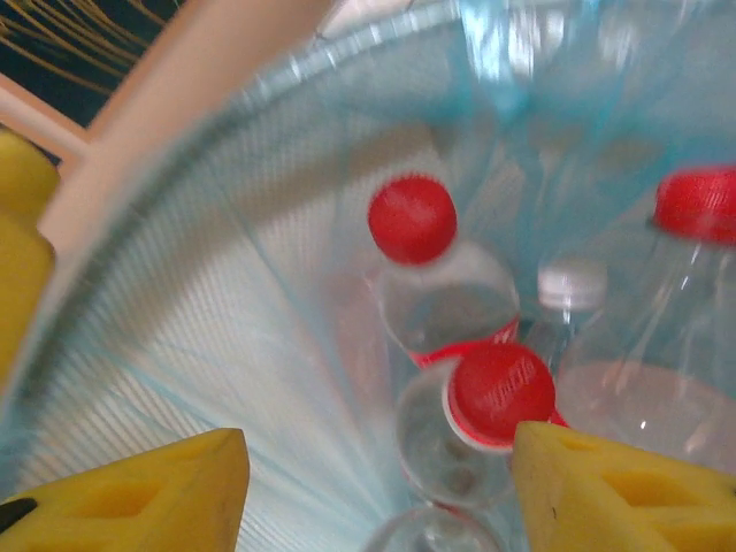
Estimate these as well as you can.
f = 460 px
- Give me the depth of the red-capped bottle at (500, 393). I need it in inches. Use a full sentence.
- The distance between the lens and the red-capped bottle at (500, 393) is 5 inches.
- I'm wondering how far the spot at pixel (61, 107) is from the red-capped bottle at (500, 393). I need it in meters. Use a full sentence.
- Measured point to point, the red-capped bottle at (500, 393) and the spot at pixel (61, 107) are 0.57 meters apart.
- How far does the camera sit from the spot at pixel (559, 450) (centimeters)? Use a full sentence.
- In this image, the depth of the spot at pixel (559, 450) is roughly 7 centimeters.
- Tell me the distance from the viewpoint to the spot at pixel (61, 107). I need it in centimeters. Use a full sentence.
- Relative to the camera, the spot at pixel (61, 107) sits at a depth of 49 centimeters.
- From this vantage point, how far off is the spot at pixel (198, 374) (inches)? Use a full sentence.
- In this image, the depth of the spot at pixel (198, 374) is roughly 7 inches.
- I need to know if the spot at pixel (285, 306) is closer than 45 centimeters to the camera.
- Yes.
